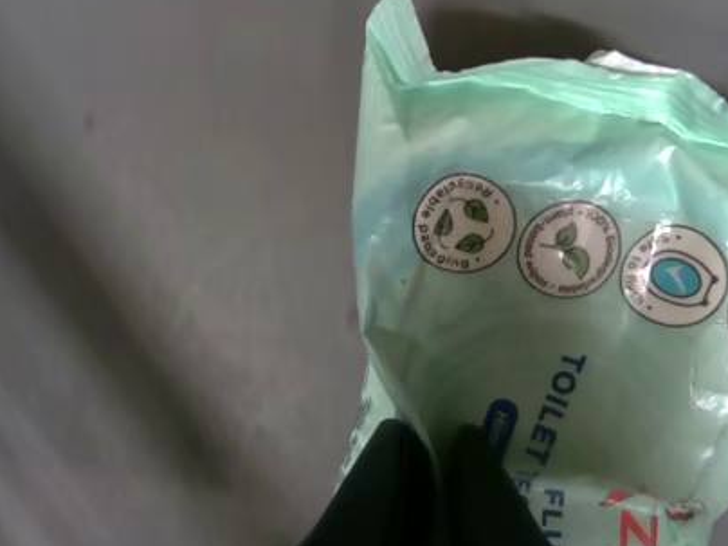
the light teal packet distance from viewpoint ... 8.3 cm
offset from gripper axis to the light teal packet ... right 2.8 cm; up 3.7 cm
